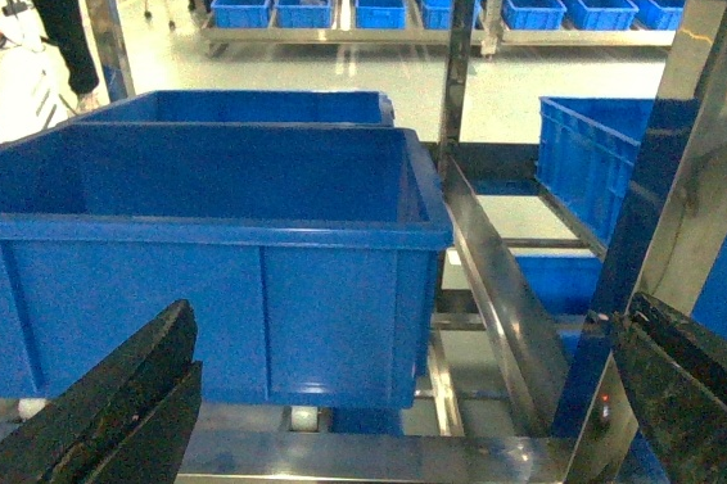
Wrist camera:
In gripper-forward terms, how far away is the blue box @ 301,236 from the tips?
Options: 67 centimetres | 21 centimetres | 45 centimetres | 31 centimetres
21 centimetres
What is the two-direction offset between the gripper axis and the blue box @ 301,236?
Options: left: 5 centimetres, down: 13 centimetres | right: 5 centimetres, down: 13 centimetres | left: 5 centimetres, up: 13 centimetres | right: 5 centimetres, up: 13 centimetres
left: 5 centimetres, down: 13 centimetres
